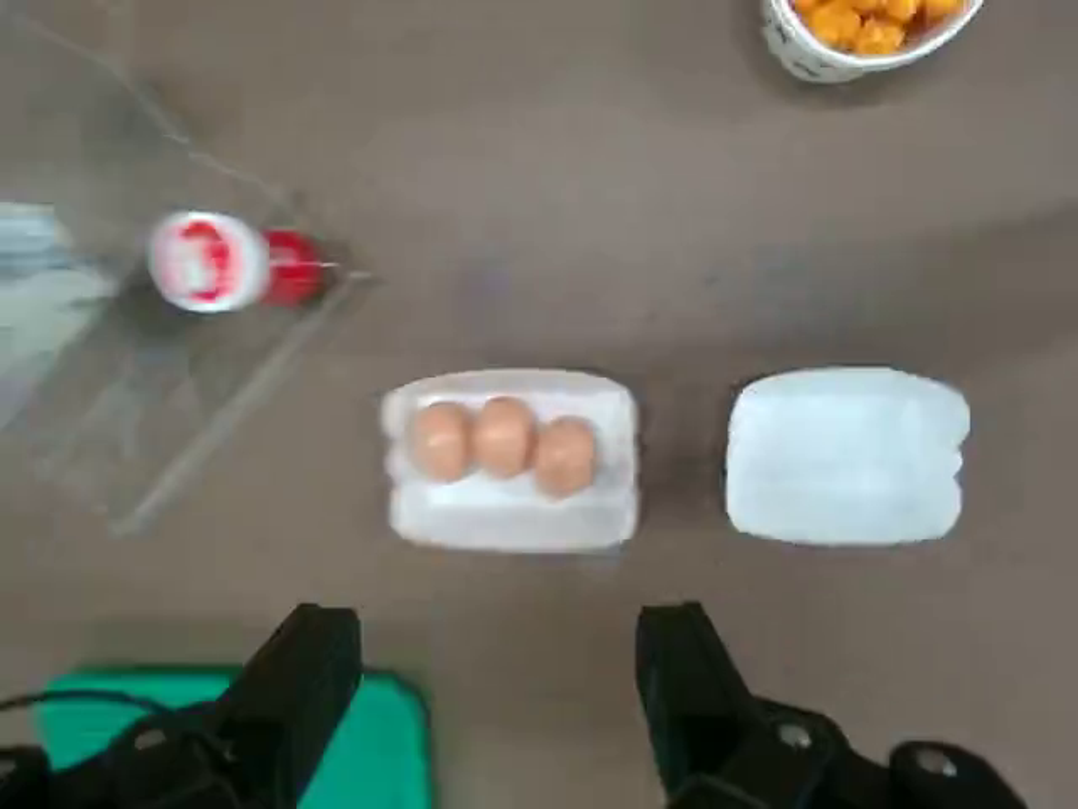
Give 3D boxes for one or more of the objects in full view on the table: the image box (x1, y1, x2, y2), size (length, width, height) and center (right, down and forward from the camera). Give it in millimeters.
white carton lid: [726, 367, 970, 546], [147, 117, 37], [200, 33, 436] mm
white egg carton: [381, 369, 638, 553], [182, 126, 27], [-21, 40, 470] mm

